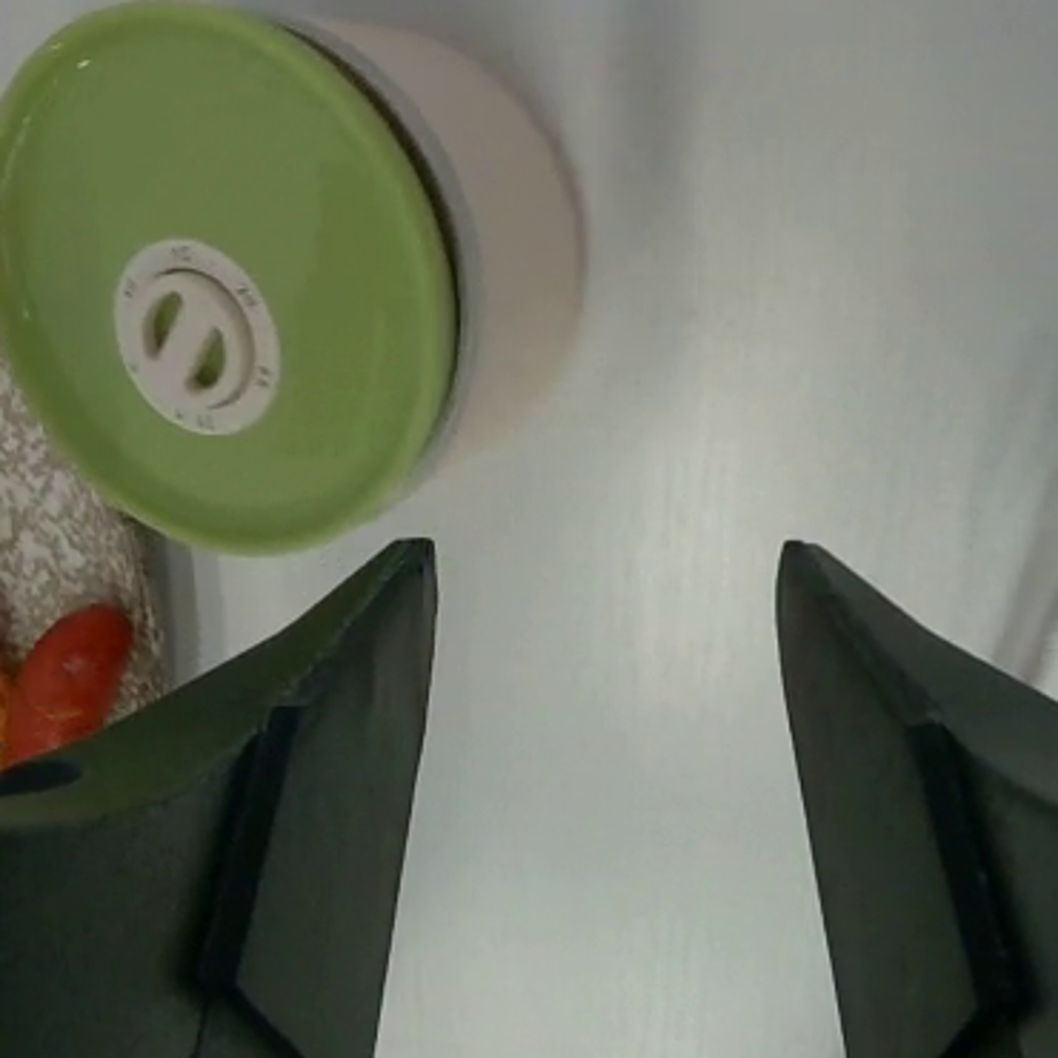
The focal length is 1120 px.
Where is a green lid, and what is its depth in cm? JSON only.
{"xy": [215, 261], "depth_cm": 22.7}
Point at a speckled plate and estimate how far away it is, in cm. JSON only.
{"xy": [50, 553], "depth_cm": 36.3}
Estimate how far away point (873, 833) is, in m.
0.10
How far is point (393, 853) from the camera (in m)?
0.12
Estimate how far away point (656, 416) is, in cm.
28.2
